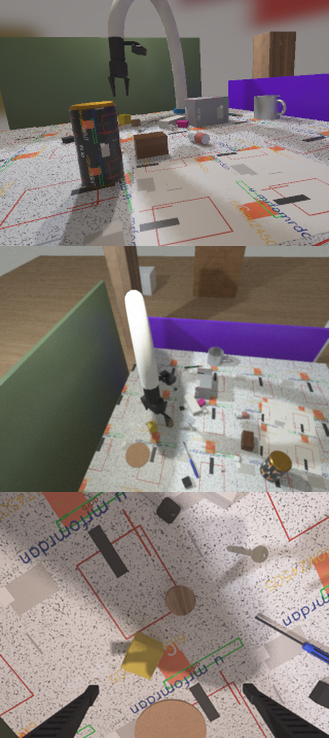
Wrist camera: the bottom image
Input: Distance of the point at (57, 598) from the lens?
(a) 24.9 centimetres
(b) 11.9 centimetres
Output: a
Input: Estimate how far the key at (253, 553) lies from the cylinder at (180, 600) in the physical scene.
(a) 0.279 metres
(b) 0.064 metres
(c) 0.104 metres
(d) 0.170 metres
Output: c
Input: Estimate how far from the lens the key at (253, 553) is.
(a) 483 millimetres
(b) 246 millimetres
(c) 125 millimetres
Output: b
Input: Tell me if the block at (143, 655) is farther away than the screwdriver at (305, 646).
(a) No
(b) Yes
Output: a
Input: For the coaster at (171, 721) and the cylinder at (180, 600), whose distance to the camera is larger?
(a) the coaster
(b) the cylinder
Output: a
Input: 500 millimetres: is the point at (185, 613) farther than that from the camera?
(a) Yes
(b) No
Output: b
